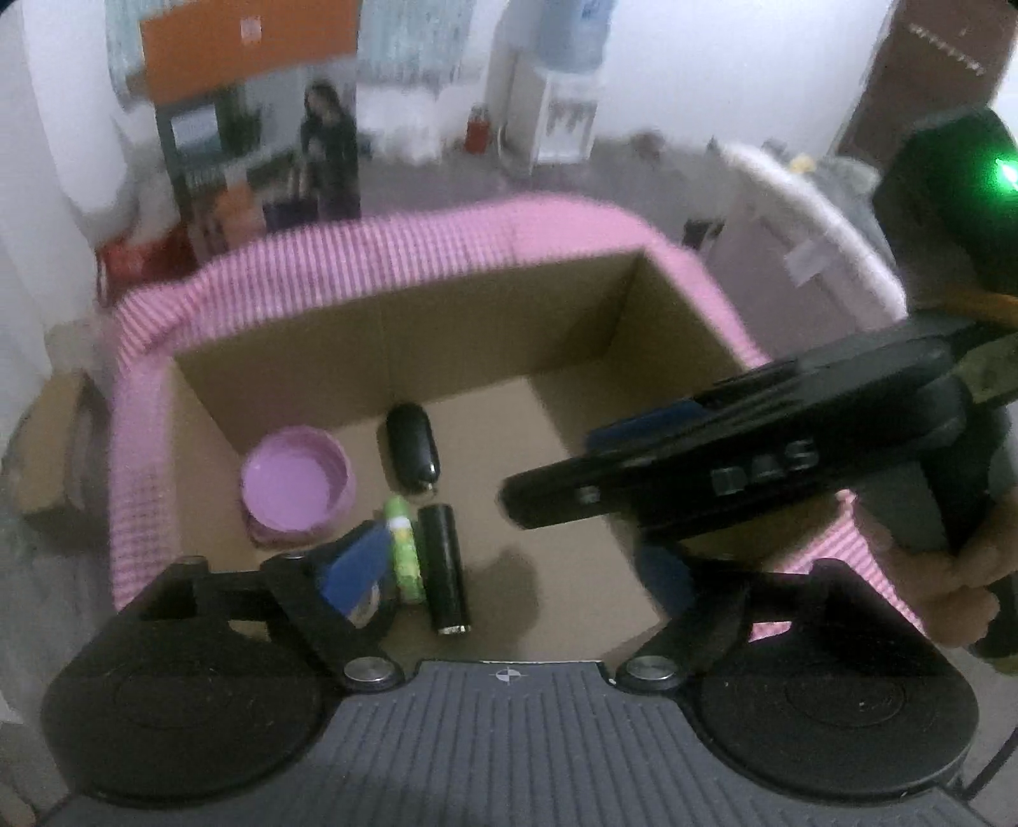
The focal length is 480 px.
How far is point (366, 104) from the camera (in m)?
1.286
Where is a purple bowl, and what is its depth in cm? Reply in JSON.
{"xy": [296, 493], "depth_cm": 26.4}
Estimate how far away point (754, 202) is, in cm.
60.0
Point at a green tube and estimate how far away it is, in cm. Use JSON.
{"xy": [404, 551], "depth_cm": 25.1}
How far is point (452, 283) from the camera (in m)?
0.254
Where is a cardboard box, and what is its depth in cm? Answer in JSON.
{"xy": [408, 331], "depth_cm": 26.8}
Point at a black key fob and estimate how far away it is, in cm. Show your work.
Position in the image: (414, 449)
Edges: (387, 453), (435, 444)
Apparent size = sqrt((435 - 387)^2 + (453 - 444)^2) = 49 px
Physical size ≈ 3.1 cm
Depth = focal length * physical size / apparent size = 480 * 3.1 / 49 = 30.4 cm
